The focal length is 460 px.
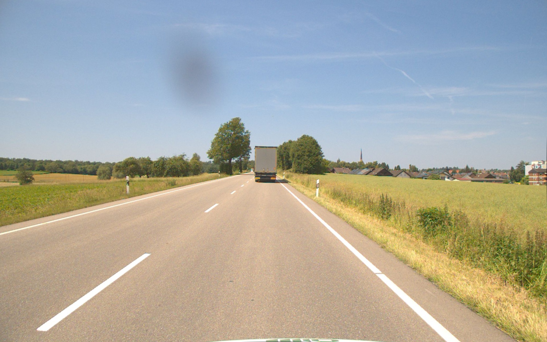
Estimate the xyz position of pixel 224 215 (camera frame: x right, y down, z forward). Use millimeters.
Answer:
(-1774, 1492, 15190)

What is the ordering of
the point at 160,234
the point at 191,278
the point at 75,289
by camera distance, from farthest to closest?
the point at 160,234
the point at 191,278
the point at 75,289

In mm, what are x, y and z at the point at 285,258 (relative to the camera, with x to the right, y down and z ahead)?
(139, 1487, 7994)

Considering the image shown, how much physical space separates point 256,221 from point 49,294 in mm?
8266

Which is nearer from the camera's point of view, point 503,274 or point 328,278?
point 328,278

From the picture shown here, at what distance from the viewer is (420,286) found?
611 cm

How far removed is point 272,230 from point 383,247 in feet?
10.8

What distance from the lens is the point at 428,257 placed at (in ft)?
27.0

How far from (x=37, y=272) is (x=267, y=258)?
11.7 feet

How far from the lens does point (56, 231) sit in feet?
35.9

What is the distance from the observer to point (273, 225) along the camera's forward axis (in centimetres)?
1284

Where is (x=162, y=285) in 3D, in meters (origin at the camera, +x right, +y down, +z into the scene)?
(-1.53, 1.48, 6.10)

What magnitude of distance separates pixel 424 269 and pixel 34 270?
19.4ft

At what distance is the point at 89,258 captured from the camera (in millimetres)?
7762

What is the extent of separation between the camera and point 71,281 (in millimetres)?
6273

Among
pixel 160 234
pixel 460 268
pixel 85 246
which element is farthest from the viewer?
pixel 160 234

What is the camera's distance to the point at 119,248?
345 inches

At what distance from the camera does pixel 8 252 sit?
8394mm

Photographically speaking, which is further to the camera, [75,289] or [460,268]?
[460,268]

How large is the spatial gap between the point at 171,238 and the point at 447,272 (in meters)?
5.91

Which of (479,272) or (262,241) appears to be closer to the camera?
(479,272)

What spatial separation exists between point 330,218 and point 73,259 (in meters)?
8.66

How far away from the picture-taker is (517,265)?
311 inches
